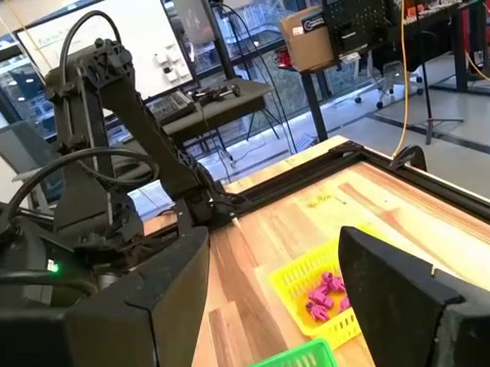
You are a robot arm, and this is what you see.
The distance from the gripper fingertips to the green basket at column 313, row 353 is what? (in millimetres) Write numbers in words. two hundred sixty-eight millimetres
